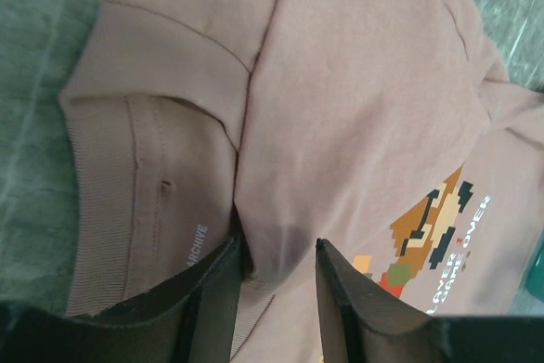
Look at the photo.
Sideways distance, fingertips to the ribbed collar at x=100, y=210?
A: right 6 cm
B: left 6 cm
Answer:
B
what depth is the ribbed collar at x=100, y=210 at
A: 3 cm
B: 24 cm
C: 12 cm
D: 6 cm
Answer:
C
